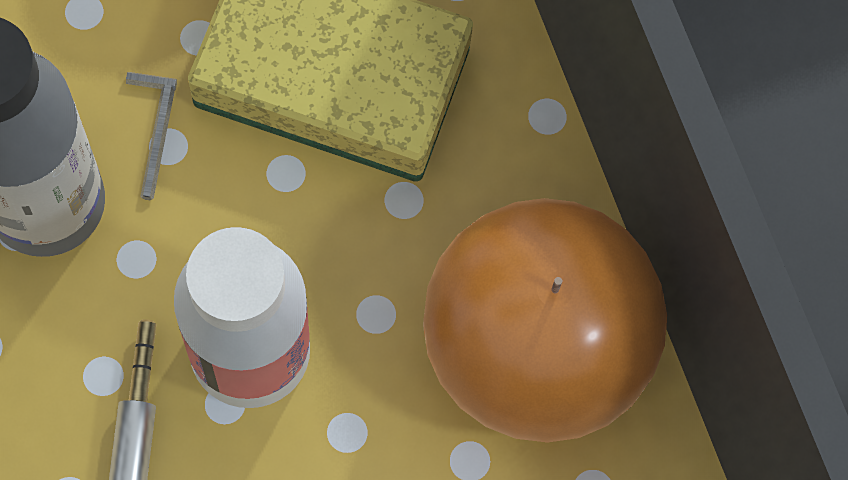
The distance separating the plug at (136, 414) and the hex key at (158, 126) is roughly 108 mm.
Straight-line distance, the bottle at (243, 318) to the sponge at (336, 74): 131 mm.
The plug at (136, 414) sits 691 mm from the camera.
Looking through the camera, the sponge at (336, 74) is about 716 mm away.
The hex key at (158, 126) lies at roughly 732 mm from the camera.
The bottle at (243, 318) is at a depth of 618 mm.
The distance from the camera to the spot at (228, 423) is 705 mm.
